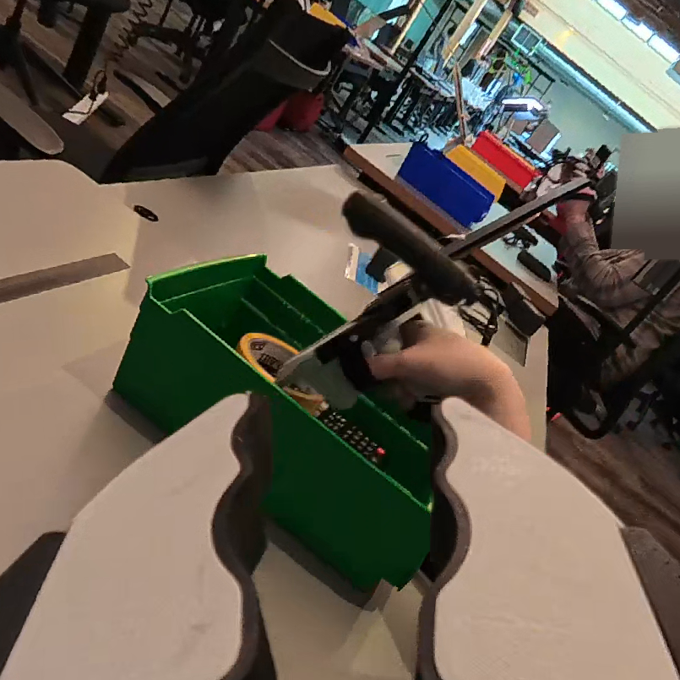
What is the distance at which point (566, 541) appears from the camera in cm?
8.7

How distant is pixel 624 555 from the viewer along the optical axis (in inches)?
3.34

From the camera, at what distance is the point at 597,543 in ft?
0.28

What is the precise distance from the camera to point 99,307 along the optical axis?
2.121ft

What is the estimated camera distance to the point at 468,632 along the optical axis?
0.240 feet

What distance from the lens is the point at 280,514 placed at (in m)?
0.53

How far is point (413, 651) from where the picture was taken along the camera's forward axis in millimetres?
495

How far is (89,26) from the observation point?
10.437 feet

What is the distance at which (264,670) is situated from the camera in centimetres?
7.4
